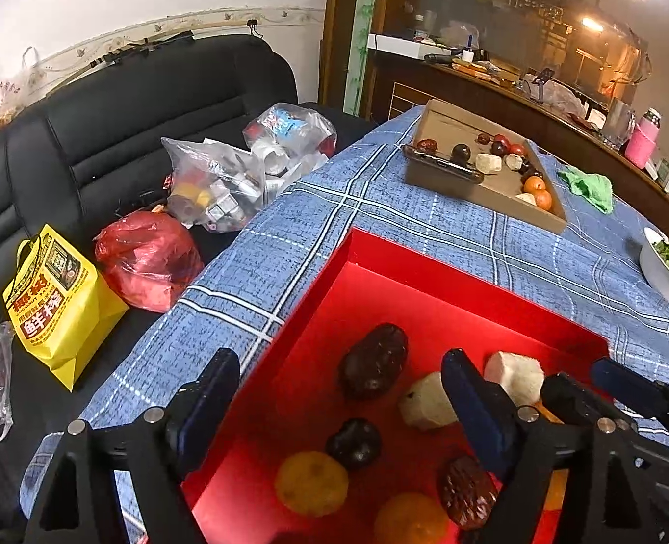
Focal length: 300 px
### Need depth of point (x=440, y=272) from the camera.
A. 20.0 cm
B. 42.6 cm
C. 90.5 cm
A.

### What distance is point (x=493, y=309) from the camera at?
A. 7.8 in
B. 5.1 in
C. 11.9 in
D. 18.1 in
A.

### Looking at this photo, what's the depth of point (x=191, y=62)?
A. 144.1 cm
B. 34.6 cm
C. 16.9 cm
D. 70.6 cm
D.

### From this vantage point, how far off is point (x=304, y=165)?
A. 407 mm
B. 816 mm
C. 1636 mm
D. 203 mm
B.

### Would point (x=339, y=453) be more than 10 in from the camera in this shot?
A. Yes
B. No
B.

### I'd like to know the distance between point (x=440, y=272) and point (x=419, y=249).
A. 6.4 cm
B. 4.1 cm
A.

